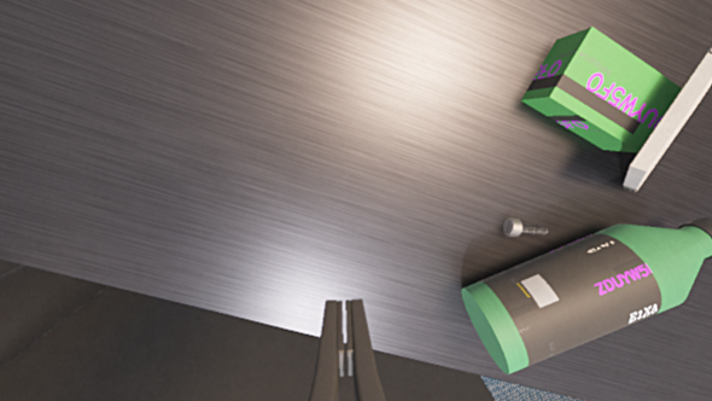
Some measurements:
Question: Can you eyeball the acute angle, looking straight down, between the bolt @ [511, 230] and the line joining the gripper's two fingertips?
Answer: 9 deg

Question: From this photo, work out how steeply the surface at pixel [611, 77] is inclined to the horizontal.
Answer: 0 deg

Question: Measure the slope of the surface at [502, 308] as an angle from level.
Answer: 55 deg

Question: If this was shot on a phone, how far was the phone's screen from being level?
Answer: 15 deg

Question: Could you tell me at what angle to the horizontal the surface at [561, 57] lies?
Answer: 90 deg

